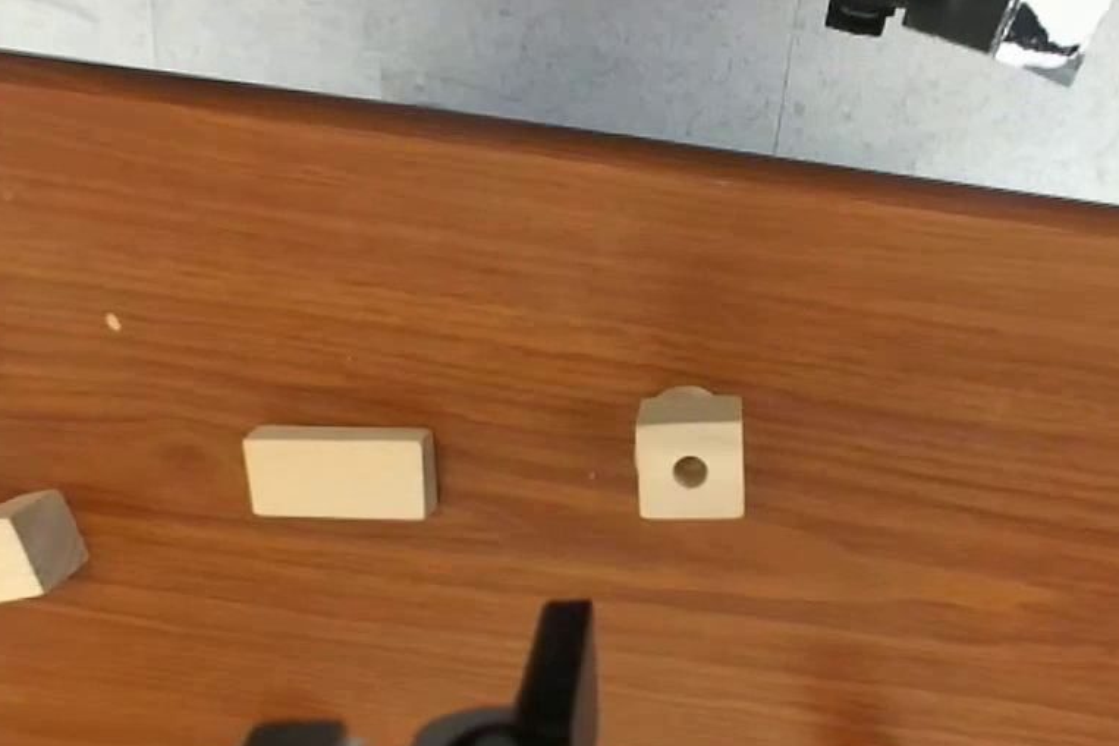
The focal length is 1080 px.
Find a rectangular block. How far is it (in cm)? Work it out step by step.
Position in the image: (329, 472)
Opposite edges: (246, 470), (434, 475)
Size in the image = √((434 - 246)² + (475 - 470)²) = 188 px
True size ≈ 6.4 cm
Depth = focal length × true size / size in the image = 1080 × 6.4 / 188 = 36.8 cm
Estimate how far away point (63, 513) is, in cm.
38.4
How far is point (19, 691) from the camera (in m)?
0.418
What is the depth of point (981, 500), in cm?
36.5
